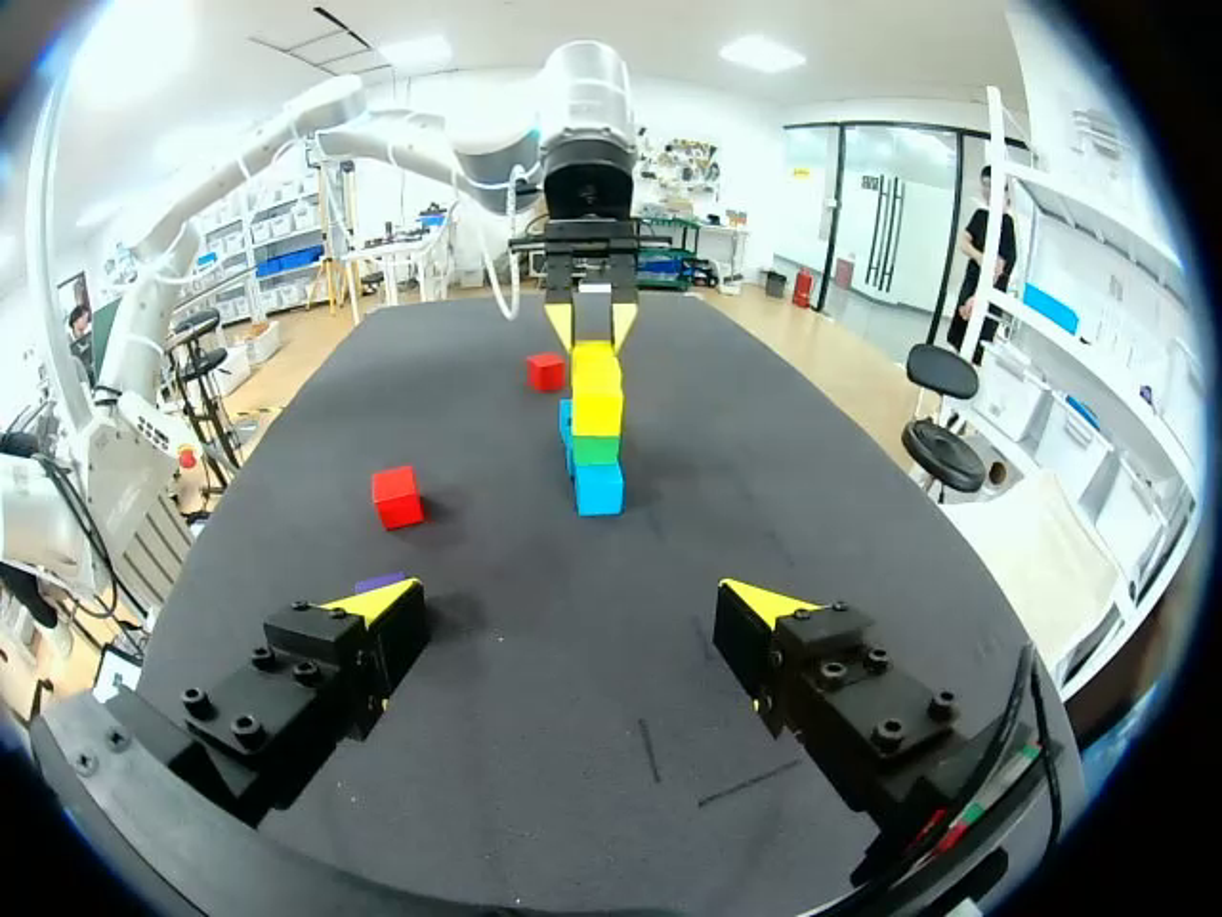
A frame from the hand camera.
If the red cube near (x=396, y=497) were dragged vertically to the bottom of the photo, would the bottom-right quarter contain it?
No

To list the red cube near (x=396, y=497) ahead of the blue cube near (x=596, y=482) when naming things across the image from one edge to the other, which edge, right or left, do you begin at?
Left

